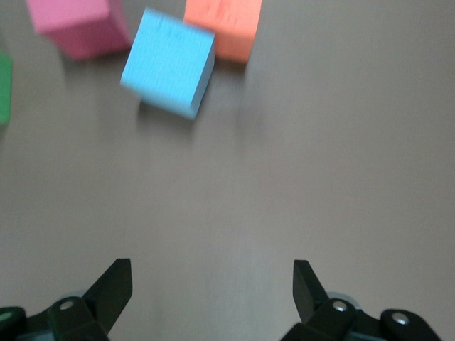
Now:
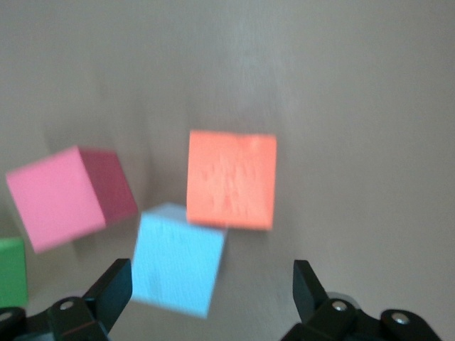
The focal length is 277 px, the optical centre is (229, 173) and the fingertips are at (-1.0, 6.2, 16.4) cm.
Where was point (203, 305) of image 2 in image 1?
[189, 97]
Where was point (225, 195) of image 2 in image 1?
[220, 2]
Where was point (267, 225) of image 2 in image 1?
[252, 33]
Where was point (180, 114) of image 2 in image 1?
out of view
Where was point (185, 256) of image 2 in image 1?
[178, 52]
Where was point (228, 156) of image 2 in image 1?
out of view
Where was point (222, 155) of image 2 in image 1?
out of view
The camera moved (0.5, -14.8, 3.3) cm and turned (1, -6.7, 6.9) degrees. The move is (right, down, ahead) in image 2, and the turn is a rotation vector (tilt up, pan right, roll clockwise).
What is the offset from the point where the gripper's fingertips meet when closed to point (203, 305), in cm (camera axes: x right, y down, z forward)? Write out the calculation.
In image 1: (189, 97)
Lens distortion: small
Without the rotation = (189, 97) rotated by (-1, 6.7, -6.9) degrees = (213, 106)
Disparity in y = 106 − 305 = -199 px
Pixels from centre = 106 − 173 = -67 px
Depth = (focal length × move down − pixels from centre × move ahead) ÷ disparity = (277 × (-14.8) − (-67) × 3.3) ÷ (-199) = (-4099.6 − (-221.1)) ÷ (-199) = -3878.5 ÷ (-199) = 19.5 cm
Right of the camera = (x − centre x) × depth ÷ focal length = (203 − 229) × 19.5 ÷ 277 = -1.8 cm
Down from the camera = (y − centre y) × depth ÷ focal length = (305 − 173) × 19.5 ÷ 277 = 9.3 cm
From the fingertips = (right, down, depth) − fingertips = (-1.8, 9.3, 19.5) − (-1.0, 6.2, 16.4) = (-0.8, 3.1, 3.1) cm
Would closing now pinch that exact spot? no
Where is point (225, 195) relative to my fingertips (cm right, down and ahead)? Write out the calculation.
In image 1: (220, 2)
Lens distortion: small
Without the rotation = (220, 2) rotated by (-1, 6.7, -6.9) degrees = (232, 9)
Disparity in y = 9 − 195 = -186 px
Pixels from centre = 9 − 173 = -164 px
Depth = (focal length × move down − pixels from centre × move ahead) ÷ disparity = (277 × (-14.8) − (-164) × 3.3) ÷ (-186) = (-4099.6 − (-541.2)) ÷ (-186) = -3558.4 ÷ (-186) = 19.1 cm
Right of the camera = (x − centre x) × depth ÷ focal length = (225 − 229) × 19.1 ÷ 277 = -0.3 cm
Down from the camera = (y − centre y) × depth ÷ focal length = (195 − 173) × 19.1 ÷ 277 = 1.5 cm
From the fingertips = (right, down, depth) − fingertips = (-0.3, 1.5, 19.1) − (-1.0, 6.2, 16.4) = (0.7, -4.7, 2.7) cm
Would closing now pinch that exact spot? no
